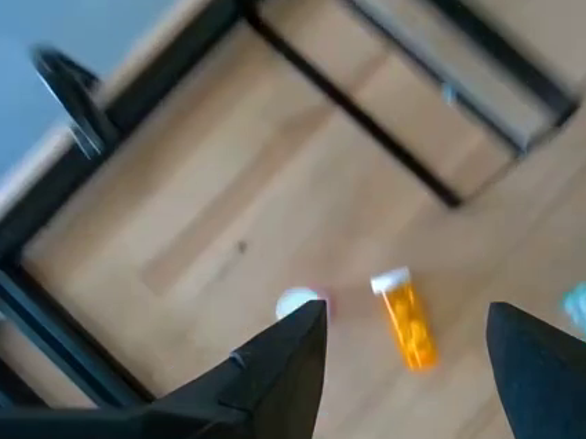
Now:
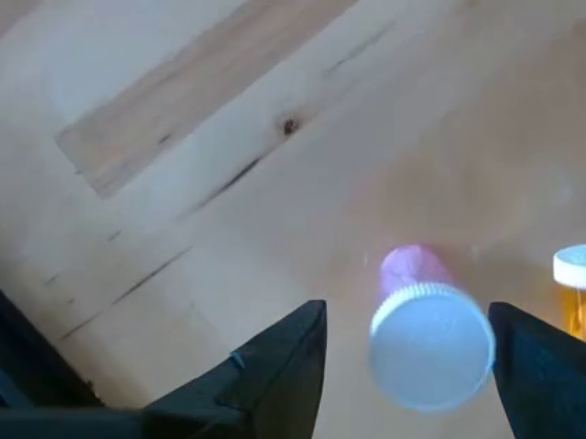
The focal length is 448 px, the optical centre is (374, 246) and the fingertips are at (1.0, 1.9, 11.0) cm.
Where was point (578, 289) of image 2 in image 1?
[384, 293]
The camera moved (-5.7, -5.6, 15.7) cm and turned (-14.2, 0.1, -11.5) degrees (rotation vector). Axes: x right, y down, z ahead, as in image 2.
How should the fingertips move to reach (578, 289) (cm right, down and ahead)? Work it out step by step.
Match in image 1: (384, 293)
Lens distortion: small
With the camera's turn undone = (384, 293) rotated by (14.2, -0.1, 11.5) degrees = (385, 183)
Parallax in x = 385 − 578 = -193 px
Pixels from centre = 385 − 374 = 11 px
Depth = (focal length × move right − pixels from centre × move ahead) / parallax = (448 × (-5.7) − 11 × 15.7) / (-193) = (-2553.6 − 172.7) / (-193) = -2726.3 / (-193) = 14.1 cm
Right of the camera = (x − centre x) × depth / focal length = (578 − 374) × 14.1 / 448 = 6.4 cm
Down from the camera = (y − centre y) × depth / focal length = (289 − 246) × 14.1 / 448 = 1.4 cm
Offset = (right, down, depth) − fingertips = (6.4, 1.4, 14.1) − (1.0, 1.9, 11.0) = (5.4, -0.5, 3.1) cm
Between the fingers? no
